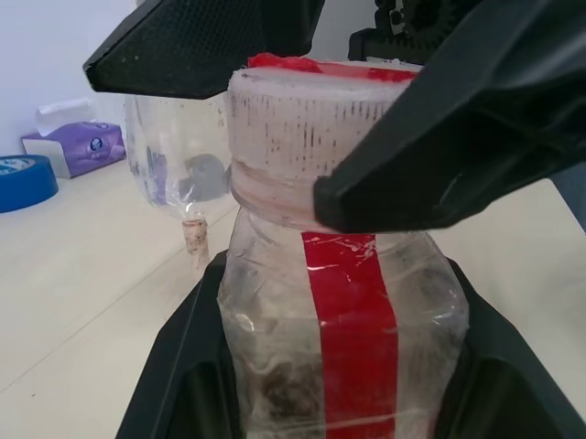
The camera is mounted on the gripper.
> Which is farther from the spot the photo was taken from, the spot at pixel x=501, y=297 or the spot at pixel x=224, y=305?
the spot at pixel x=501, y=297
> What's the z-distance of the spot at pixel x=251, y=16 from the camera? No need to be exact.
about 4 inches
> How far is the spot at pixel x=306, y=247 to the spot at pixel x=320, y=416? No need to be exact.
about 1 inch
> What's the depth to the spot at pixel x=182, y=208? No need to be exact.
about 9 inches
